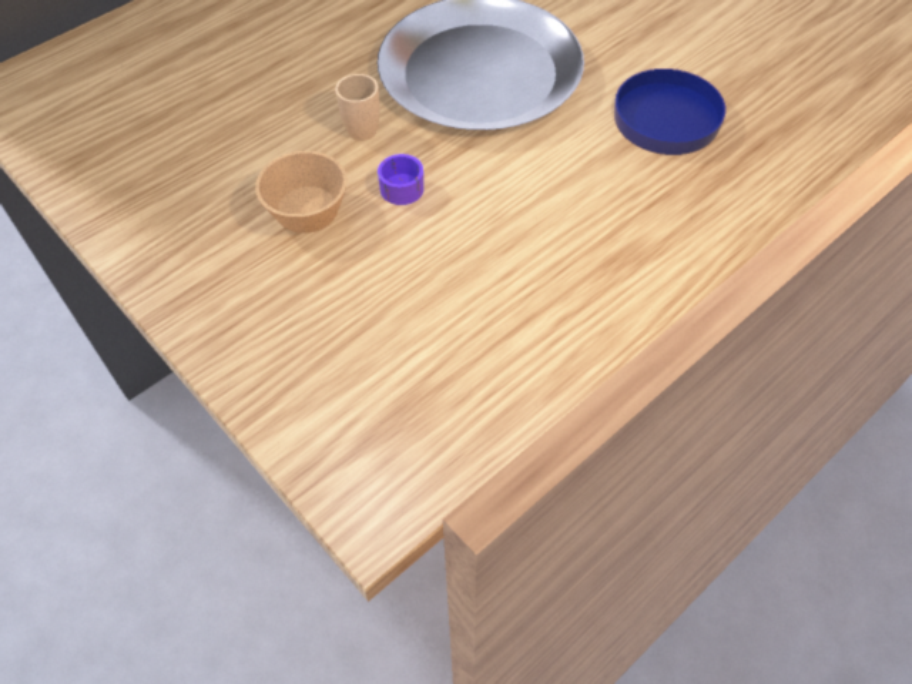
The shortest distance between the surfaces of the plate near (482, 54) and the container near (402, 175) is 6.5 centimetres.
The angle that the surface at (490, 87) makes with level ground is 0 degrees.
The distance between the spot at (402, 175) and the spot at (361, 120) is 8.1 centimetres.
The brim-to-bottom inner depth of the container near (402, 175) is 2.7 centimetres.
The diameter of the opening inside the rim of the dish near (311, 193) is 9.1 centimetres.
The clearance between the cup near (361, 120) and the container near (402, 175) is 6.0 centimetres.
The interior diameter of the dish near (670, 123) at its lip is 12.6 centimetres.
